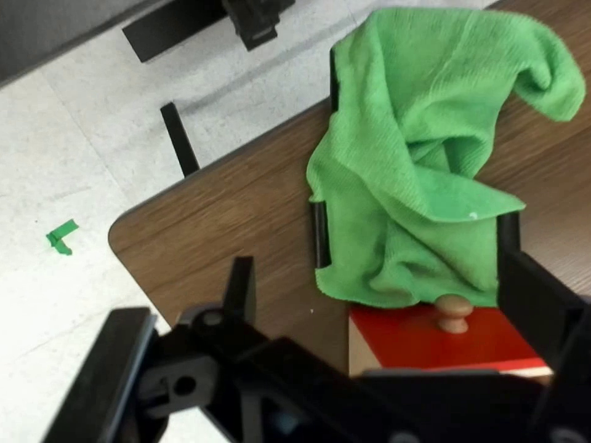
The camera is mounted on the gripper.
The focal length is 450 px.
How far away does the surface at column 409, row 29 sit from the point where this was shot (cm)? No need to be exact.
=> 27 cm.
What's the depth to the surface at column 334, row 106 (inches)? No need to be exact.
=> Roughly 11 in.
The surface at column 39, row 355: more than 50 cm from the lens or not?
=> yes
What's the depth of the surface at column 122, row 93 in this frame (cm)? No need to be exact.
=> Around 93 cm.
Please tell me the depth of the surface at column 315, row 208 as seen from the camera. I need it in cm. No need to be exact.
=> Depth: 30 cm.
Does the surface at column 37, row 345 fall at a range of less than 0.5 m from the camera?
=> no
